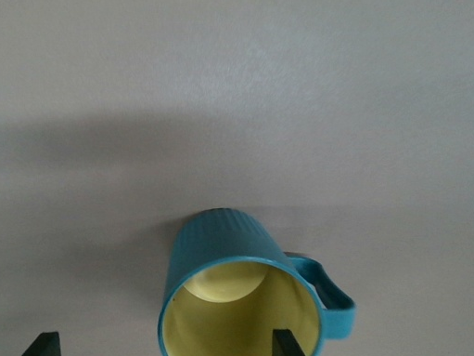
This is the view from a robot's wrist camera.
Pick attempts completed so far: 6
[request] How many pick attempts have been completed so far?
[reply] 6 pick attempts
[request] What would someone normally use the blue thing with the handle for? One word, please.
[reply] Drinking
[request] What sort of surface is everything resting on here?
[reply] A plain grey surface
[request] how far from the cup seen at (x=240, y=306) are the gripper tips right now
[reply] About 101 mm from the cup seen at (x=240, y=306).
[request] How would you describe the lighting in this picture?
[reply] The lighting is rather dim and soft, with blurry shadows on the left.
